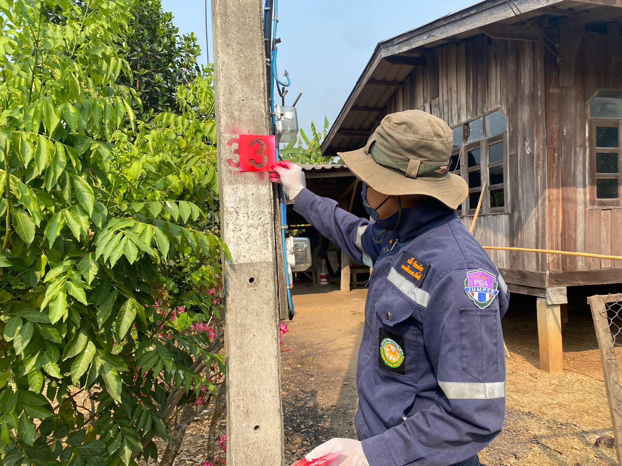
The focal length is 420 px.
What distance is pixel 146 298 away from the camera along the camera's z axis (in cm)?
188

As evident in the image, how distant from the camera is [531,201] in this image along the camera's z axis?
5902 millimetres

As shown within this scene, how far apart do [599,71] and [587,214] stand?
2033 millimetres

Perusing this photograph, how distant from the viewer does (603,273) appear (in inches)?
230

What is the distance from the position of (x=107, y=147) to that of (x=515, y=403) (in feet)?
16.4

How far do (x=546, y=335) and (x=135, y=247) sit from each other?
5.91 meters

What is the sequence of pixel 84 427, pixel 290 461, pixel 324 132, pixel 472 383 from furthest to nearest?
pixel 324 132 > pixel 290 461 > pixel 84 427 > pixel 472 383

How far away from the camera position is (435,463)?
48.4 inches

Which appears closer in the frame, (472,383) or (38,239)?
(472,383)

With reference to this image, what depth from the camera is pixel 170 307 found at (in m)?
2.74

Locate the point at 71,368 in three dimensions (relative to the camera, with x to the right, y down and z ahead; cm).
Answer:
(-88, 50, 154)

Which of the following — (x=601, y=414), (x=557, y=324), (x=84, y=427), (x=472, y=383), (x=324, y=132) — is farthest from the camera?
(x=324, y=132)

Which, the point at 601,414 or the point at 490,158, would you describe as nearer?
the point at 601,414

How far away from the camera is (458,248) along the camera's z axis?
4.41ft

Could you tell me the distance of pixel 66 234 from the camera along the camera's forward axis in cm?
177

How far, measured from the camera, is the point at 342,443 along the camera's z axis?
1337mm

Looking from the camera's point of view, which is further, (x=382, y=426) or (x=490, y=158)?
(x=490, y=158)

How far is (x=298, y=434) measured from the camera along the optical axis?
13.1ft

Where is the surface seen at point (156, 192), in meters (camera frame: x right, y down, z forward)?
(-0.85, -0.22, 2.31)

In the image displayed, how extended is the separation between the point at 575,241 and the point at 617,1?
2.93m

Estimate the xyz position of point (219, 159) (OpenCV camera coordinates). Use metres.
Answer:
(-0.42, -0.34, 1.94)

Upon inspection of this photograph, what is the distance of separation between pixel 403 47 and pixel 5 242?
7067 millimetres

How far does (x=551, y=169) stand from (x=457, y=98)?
2456 millimetres
